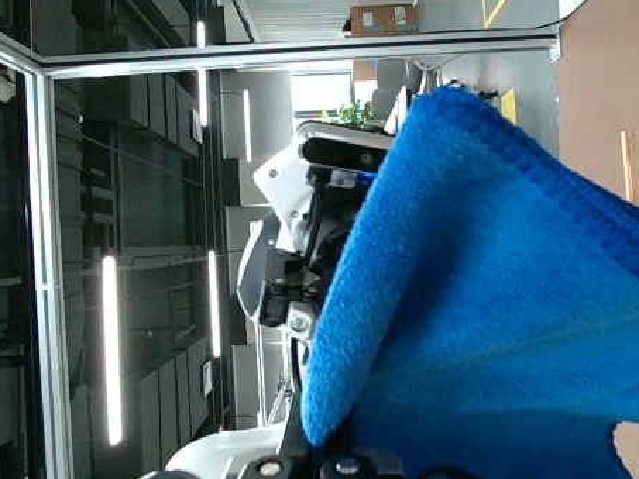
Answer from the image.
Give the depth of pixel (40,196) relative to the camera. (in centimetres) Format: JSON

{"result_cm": 121.0}

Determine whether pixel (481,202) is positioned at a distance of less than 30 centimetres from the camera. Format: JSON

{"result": true}

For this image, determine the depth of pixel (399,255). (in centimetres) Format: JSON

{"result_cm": 13.9}

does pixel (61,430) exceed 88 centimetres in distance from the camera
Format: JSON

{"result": true}

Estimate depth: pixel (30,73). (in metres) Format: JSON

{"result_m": 1.134}

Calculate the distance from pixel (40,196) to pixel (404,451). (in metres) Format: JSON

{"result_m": 1.231}

